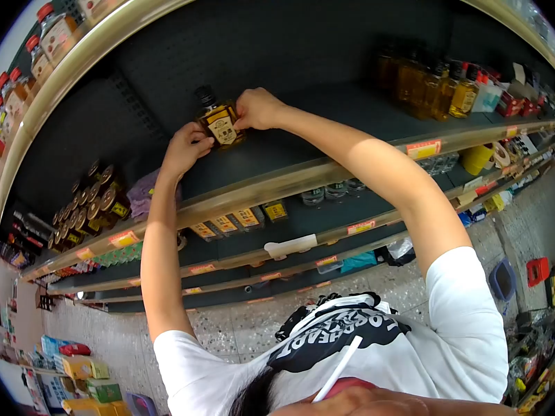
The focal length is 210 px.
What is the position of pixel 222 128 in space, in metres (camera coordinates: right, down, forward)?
(-0.103, -0.150, 0.372)

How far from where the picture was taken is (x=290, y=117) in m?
0.280

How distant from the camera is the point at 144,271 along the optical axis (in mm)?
274

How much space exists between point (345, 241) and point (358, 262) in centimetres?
41.6

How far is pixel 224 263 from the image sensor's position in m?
0.629

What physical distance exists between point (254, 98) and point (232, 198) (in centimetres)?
17.1

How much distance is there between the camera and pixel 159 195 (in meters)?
0.295

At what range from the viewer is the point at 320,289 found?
52.12 inches

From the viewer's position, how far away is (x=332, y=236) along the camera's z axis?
2.029ft

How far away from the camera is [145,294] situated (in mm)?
263

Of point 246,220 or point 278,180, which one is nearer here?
point 278,180

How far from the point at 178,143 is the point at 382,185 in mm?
322

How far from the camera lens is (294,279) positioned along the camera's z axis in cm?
118.0

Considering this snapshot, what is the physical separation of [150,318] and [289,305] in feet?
4.015

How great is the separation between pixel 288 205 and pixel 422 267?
501 mm

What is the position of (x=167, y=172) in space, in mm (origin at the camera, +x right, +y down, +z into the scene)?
(-173, -56, 302)

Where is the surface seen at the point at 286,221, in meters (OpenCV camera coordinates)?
(0.028, 0.042, 0.687)

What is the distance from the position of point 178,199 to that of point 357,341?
0.382 meters

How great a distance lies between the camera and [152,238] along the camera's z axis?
0.283 meters
